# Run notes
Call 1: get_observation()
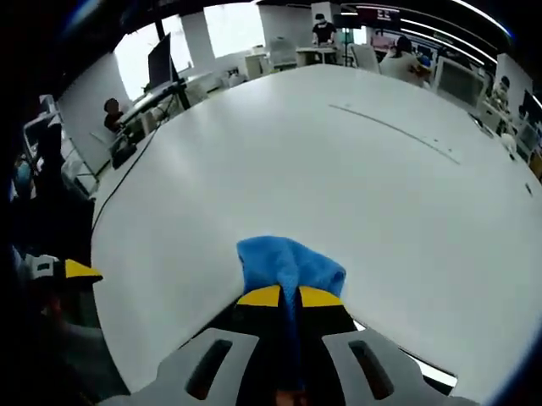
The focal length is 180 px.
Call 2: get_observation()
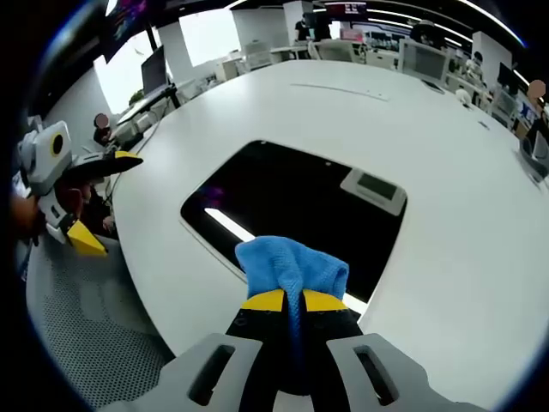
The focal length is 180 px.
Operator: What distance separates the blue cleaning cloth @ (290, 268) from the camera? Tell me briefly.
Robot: I'd estimate 11.8 cm.
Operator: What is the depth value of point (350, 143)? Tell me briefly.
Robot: Estimated at 23.4 cm.
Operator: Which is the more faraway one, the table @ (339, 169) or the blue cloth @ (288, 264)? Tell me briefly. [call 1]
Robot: the table
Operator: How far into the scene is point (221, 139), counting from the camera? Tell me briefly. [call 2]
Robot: 30.0 cm, roughly.
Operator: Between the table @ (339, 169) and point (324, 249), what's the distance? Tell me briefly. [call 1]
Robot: Roughly 10.7 cm in a straight line.
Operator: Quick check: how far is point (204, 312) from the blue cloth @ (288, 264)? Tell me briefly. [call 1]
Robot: I get 9.1 cm.
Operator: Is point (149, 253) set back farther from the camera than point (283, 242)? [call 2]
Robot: Yes
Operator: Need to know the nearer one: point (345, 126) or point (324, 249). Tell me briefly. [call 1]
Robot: I'd say point (324, 249).
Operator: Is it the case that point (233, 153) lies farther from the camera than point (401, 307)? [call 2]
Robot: Yes
